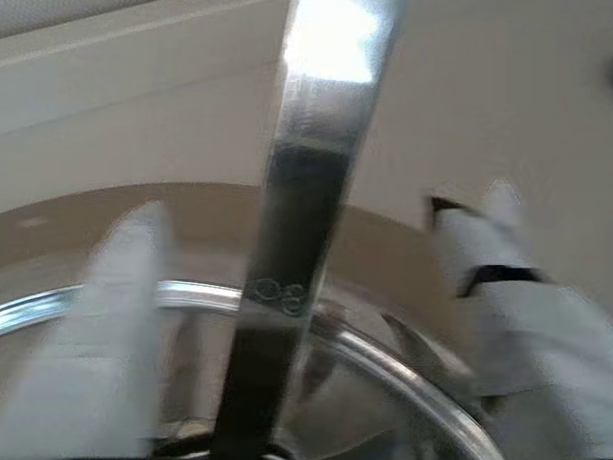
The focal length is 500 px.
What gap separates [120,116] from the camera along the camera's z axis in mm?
180

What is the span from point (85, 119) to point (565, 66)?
18.8 centimetres

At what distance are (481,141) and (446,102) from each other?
0.021 m

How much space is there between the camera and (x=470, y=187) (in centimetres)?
17.6

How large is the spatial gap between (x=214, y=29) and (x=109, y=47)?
0.133 ft

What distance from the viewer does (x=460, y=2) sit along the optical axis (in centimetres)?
22.4

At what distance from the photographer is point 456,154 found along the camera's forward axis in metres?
0.182

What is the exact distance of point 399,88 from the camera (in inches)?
7.71

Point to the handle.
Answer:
(304,189)

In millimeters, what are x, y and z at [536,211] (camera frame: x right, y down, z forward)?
(75, -6, 172)

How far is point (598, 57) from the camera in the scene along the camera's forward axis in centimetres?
21.1

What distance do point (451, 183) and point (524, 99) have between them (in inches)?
2.04

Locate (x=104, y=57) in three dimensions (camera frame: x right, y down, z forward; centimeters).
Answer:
(-7.5, -6.4, 17.9)

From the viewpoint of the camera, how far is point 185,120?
0.595 feet

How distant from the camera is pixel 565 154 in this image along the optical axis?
0.607 feet
